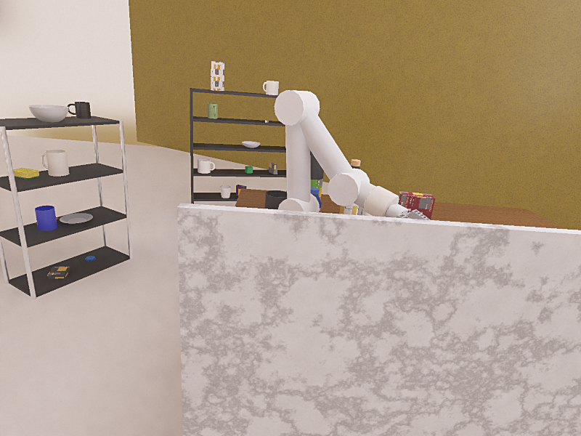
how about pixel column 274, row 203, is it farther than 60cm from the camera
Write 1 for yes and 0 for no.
1
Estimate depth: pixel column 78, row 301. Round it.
175cm
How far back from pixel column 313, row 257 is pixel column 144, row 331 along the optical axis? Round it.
98cm
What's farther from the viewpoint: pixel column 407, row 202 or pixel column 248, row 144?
pixel column 248, row 144
